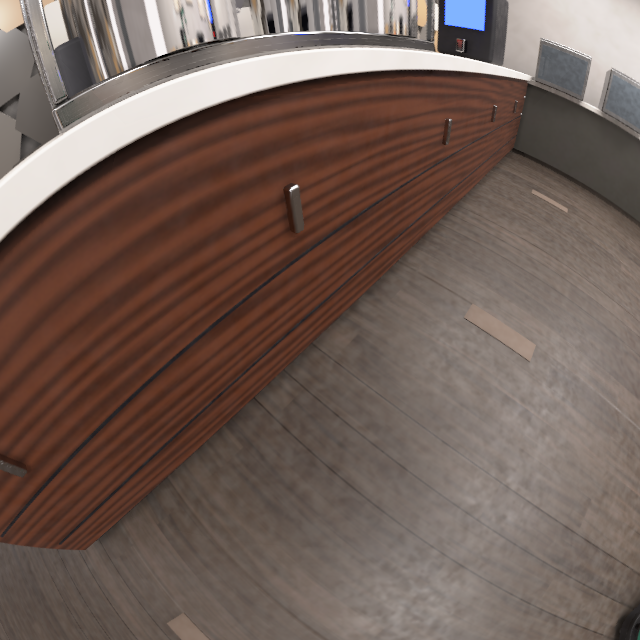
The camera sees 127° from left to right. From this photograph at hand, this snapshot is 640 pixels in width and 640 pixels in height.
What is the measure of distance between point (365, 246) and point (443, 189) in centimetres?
66.7

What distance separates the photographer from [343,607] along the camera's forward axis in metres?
0.549

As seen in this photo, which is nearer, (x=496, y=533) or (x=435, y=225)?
(x=496, y=533)

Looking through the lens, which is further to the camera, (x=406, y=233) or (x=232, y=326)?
(x=406, y=233)

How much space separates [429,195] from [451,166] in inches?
9.64

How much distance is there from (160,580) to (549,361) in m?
1.712

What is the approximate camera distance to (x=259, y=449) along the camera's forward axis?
0.877 meters

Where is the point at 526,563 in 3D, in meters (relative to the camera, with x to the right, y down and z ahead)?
(0.679, 0.801, 0.528)

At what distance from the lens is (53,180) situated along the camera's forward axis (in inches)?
8.17

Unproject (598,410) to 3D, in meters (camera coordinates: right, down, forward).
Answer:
(1.191, 0.387, 0.781)

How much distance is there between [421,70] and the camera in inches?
23.88

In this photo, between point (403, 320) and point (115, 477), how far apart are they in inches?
45.11

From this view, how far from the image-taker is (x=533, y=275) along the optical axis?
4.059 ft

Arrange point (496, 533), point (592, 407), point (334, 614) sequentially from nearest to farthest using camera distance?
point (334, 614), point (496, 533), point (592, 407)

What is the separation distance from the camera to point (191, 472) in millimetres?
830

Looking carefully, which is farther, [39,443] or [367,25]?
[367,25]

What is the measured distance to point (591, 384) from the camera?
85.3 cm

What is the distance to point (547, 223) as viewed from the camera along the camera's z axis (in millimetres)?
1515

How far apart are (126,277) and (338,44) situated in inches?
25.42

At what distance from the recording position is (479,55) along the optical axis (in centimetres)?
112.7

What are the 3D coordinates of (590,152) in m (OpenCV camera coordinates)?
(2.701, -1.672, 1.613)

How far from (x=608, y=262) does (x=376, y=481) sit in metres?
2.120

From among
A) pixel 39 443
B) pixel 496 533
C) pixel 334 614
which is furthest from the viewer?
pixel 496 533
